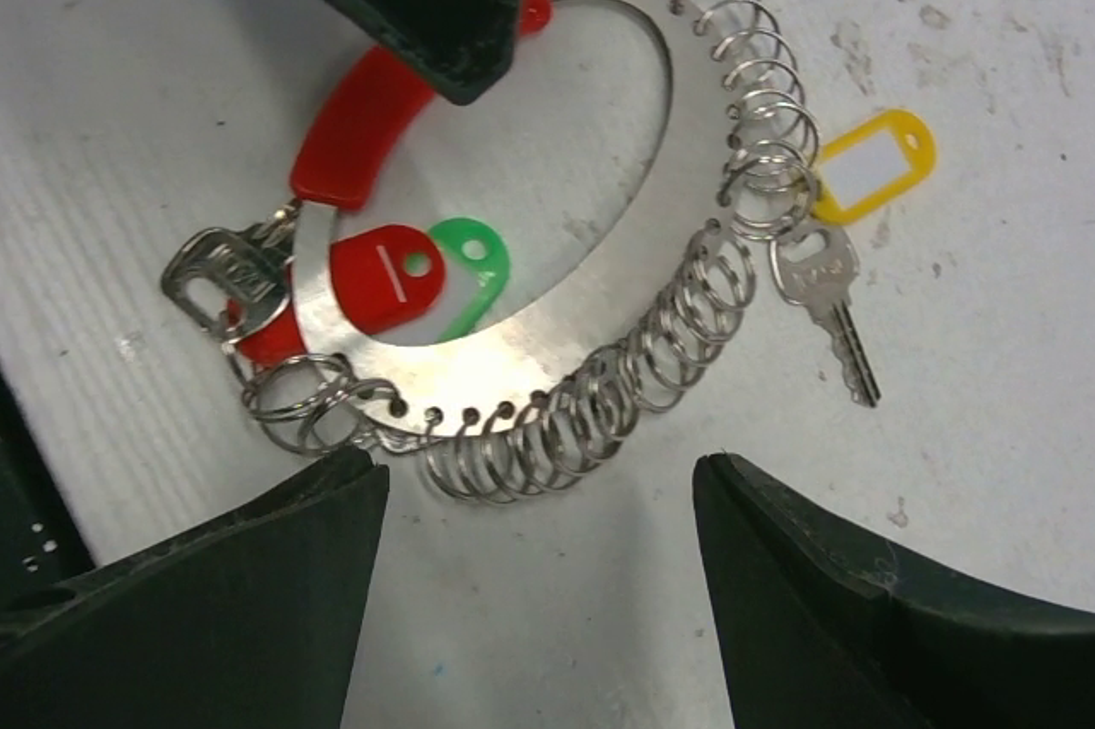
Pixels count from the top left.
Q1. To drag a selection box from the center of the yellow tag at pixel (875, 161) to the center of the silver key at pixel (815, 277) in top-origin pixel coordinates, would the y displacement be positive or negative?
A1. positive

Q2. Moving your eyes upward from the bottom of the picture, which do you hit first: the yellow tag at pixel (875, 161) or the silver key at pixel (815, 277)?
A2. the silver key

